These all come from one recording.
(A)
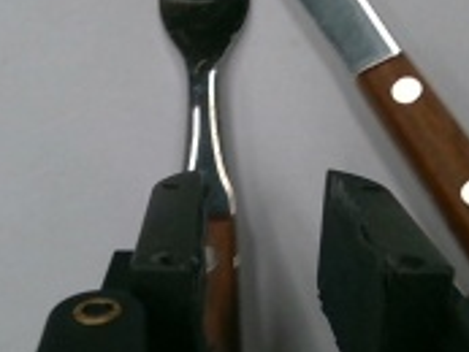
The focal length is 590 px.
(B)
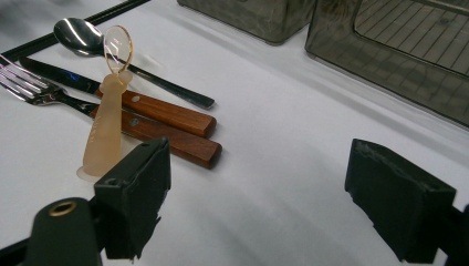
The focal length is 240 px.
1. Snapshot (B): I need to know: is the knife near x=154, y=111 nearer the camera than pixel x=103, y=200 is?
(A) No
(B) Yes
(A) No
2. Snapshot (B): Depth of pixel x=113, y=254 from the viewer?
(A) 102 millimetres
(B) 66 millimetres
(B) 66 millimetres
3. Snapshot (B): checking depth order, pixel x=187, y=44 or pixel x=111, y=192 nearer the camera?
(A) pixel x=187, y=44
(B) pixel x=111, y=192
(B) pixel x=111, y=192
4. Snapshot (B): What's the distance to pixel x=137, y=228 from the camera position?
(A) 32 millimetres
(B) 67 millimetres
(B) 67 millimetres
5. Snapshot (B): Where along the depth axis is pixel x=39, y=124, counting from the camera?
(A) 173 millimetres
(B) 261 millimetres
(A) 173 millimetres
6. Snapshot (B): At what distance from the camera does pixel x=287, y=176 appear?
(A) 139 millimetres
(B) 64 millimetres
(A) 139 millimetres
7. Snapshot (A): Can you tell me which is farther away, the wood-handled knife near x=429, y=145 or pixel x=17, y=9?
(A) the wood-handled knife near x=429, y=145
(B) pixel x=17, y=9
(B) pixel x=17, y=9
